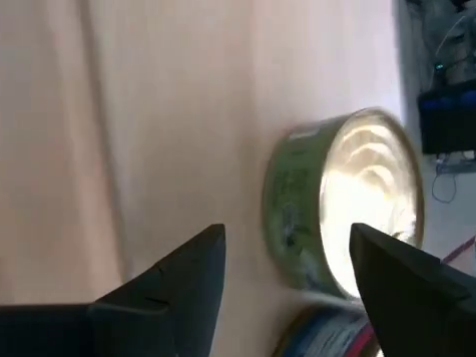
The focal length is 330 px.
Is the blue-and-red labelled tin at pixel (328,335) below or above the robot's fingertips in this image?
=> Below.
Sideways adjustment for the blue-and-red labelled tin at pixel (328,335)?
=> Right by 1.8cm.
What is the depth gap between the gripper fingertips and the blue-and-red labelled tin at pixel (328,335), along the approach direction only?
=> 1.3cm.
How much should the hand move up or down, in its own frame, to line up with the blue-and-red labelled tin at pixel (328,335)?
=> Down by 5.7cm.
